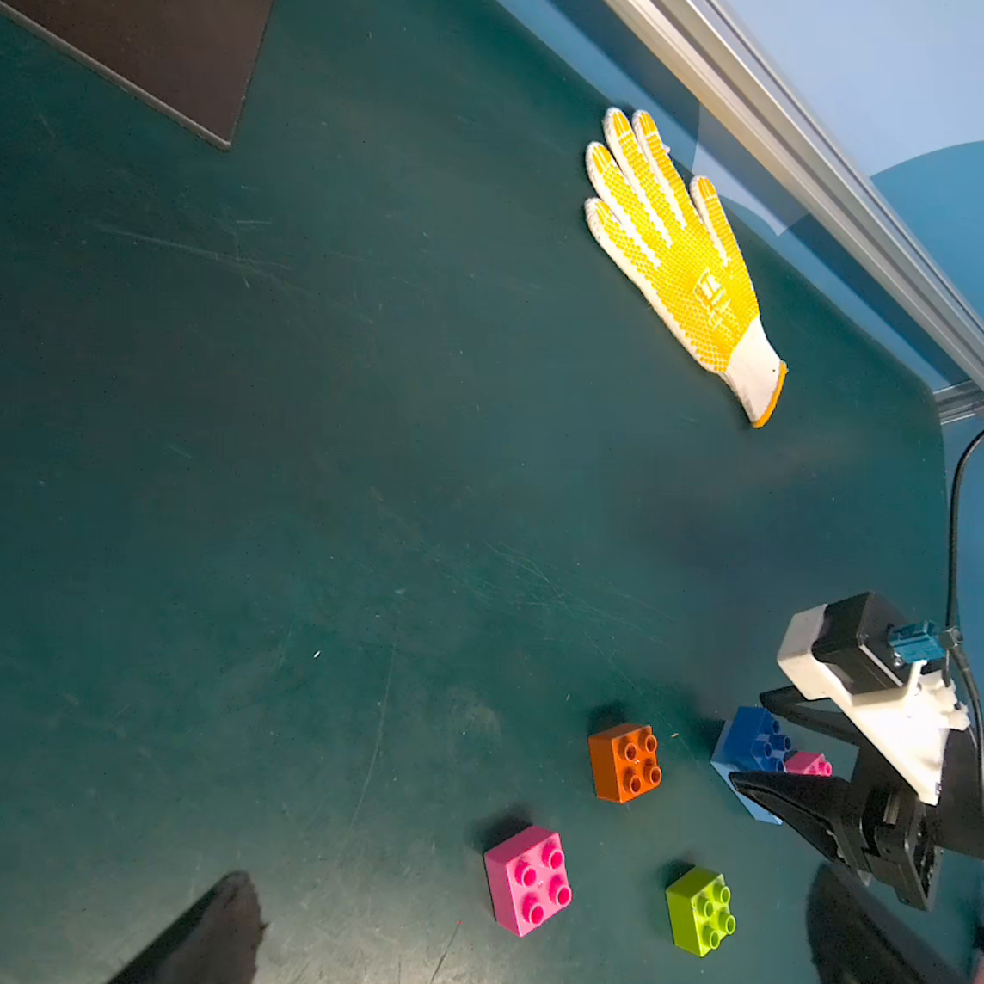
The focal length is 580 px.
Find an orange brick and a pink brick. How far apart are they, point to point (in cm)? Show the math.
Orange brick: pixel (621, 747), depth ≈ 30.0 cm
Pink brick: pixel (523, 862), depth ≈ 25.5 cm
Gap in the image plane ≈ 5.9 cm
Depth gap = 30.0 - 25.5 = 4.5 cm
Total distance = √(gap in the image plane² + depth gap²) = √(5.9² + 4.5²) = 7.4 cm
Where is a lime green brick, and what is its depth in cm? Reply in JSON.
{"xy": [701, 919], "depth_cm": 32.5}
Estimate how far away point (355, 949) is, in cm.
22.4
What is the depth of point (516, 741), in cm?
28.1
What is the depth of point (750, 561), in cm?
42.3
